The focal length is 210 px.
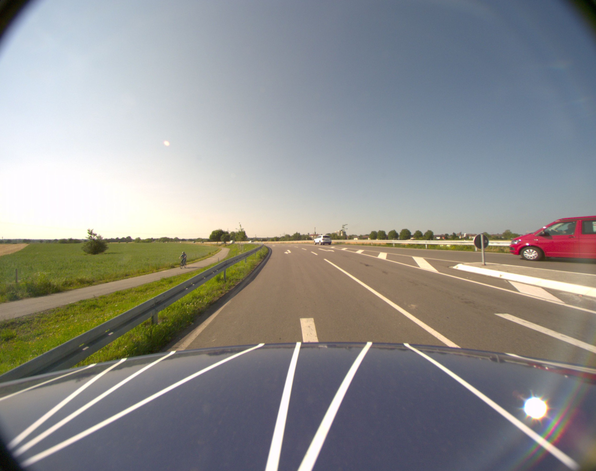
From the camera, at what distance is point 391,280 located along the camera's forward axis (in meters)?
7.34

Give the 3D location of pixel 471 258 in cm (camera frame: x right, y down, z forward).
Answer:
(1024, 121, 1247)

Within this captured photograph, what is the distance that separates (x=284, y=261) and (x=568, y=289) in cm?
1162

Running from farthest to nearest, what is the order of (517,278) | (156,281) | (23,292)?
(156,281)
(23,292)
(517,278)

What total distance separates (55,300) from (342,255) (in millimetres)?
15755

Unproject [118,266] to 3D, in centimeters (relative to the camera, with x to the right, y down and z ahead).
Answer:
(-1799, 288, 2087)

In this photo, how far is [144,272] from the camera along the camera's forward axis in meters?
18.4

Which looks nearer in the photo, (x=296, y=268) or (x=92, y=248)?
(x=296, y=268)

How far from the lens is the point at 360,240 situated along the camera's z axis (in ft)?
96.0

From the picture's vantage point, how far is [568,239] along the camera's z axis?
28.7 feet

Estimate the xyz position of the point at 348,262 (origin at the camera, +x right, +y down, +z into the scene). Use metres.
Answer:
(2.82, 1.45, 12.09)

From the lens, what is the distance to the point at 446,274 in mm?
8198

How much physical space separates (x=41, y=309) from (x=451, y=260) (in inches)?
723

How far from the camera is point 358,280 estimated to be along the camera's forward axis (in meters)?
7.77

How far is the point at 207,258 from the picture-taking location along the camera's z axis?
36.9 meters

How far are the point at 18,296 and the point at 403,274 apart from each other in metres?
16.6

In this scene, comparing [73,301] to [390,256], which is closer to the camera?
[73,301]

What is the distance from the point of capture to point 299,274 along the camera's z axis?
9.09m

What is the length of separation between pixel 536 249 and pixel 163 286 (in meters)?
19.0

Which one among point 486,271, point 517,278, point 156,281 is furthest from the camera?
point 156,281

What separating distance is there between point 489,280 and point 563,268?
14.6 feet

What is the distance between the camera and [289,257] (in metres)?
16.7

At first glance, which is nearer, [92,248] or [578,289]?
[578,289]
